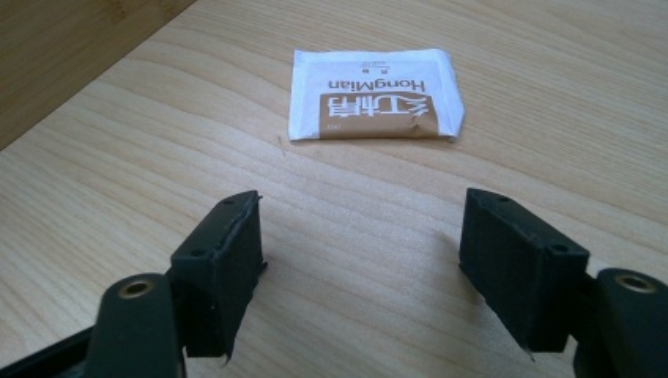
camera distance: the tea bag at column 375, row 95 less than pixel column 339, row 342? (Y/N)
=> N.
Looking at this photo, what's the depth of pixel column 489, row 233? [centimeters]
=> About 7.7 centimeters from the camera.
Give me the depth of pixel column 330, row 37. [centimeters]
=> Roughly 16.2 centimeters from the viewpoint.
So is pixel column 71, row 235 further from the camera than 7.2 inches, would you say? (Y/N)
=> N.
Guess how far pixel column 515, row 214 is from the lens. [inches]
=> Around 2.9 inches.
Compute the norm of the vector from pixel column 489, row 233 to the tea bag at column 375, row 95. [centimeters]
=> Just about 7.5 centimeters.
